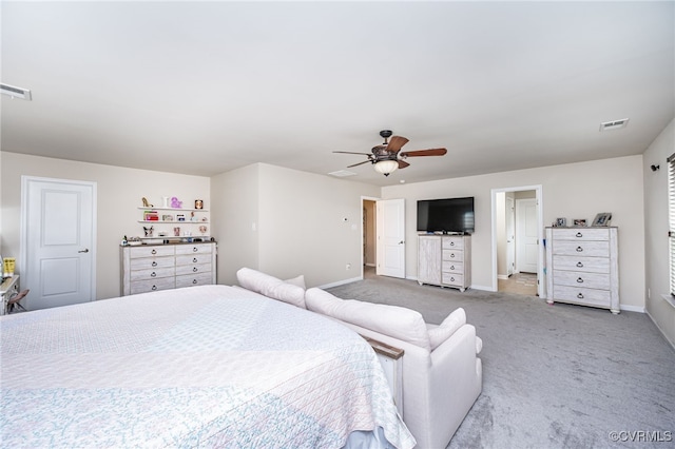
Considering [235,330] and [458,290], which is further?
[458,290]

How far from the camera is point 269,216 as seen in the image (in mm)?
4594

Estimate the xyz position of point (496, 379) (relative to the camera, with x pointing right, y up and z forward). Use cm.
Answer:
(133, -130, 230)

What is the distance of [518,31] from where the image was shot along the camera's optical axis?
1.51 meters

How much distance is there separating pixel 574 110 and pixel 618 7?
139 cm

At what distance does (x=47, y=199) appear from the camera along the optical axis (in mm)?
4086

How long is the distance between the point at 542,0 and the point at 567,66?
0.77 m

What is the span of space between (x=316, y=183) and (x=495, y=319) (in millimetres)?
3722

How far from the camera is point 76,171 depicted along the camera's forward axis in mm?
4277

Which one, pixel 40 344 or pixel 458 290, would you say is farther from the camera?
pixel 458 290

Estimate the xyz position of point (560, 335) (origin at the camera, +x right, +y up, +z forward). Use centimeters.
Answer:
(259, -129, 320)

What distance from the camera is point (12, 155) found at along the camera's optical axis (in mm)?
3814

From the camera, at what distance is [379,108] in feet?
8.04

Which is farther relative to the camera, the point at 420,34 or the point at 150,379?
the point at 420,34

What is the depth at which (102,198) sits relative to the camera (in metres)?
4.52

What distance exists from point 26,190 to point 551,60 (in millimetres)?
6216

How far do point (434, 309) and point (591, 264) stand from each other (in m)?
2.43

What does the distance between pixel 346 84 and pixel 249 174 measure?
9.98ft

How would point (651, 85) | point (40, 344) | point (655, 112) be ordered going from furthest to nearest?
point (655, 112), point (651, 85), point (40, 344)

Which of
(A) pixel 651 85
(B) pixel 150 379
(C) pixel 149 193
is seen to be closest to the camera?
(B) pixel 150 379

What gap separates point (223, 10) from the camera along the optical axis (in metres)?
1.37

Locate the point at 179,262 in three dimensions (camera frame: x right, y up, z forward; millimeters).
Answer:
(-2774, -677, 4836)

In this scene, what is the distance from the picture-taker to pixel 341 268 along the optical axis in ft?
19.6
